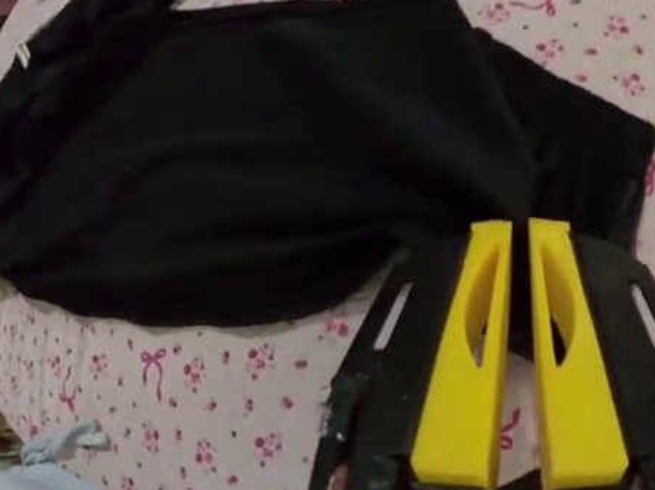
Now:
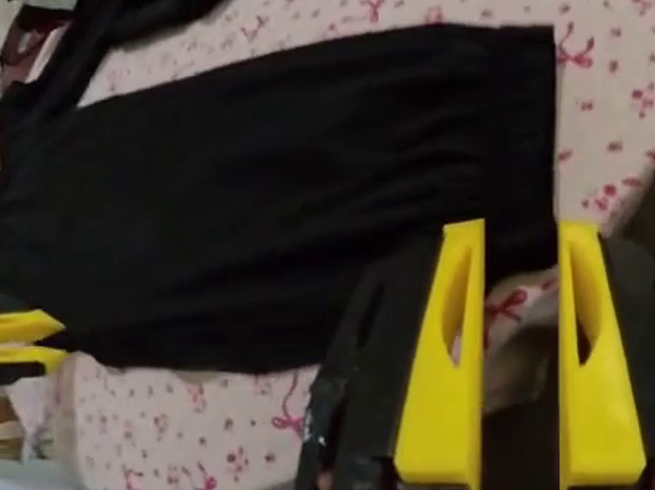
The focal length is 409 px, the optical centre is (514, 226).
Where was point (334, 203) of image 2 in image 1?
[544, 200]
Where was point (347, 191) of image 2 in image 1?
[558, 189]
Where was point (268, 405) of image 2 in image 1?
hidden
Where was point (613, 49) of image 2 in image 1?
out of view
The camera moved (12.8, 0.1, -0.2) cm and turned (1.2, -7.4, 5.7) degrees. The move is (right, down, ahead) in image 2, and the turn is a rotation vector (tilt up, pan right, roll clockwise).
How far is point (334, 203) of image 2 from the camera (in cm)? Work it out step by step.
Match in image 1: (544, 200)
Lens distortion: too large to triangulate
Depth by eye: about 19.4 cm
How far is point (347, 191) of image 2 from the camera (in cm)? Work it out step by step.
Match in image 1: (558, 189)
Lens distortion: too large to triangulate
Depth by eye: about 19.5 cm
